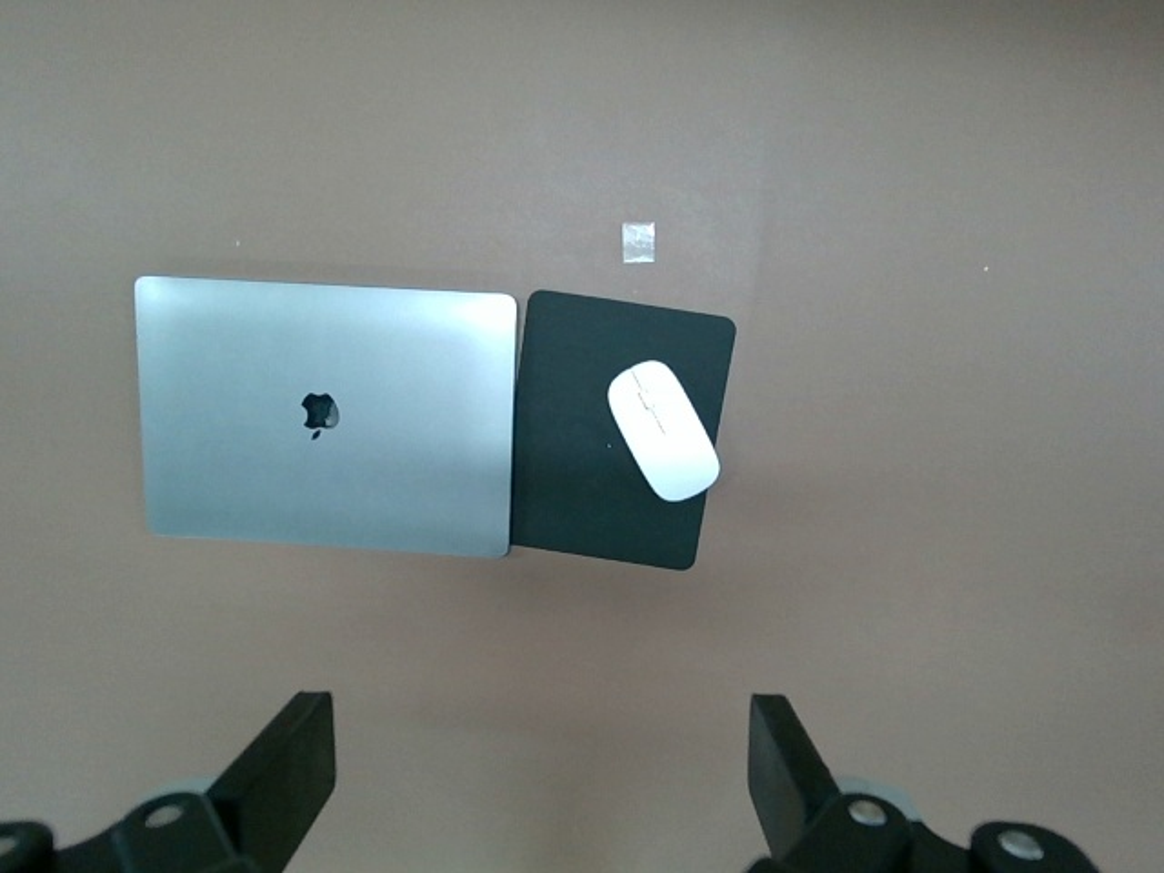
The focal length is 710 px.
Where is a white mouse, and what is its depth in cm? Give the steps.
Location: (661, 426)
Edges: (631, 367), (694, 494)
Size in the image = √((694 − 631)² + (494 − 367)²) = 142 px
Physical size ≈ 11.0 cm
Depth = focal length × physical size ÷ size in the image = 710 × 11.0 ÷ 142 = 55.0 cm
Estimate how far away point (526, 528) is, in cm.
58.0
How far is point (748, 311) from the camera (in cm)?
54.4
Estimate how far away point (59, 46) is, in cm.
53.3
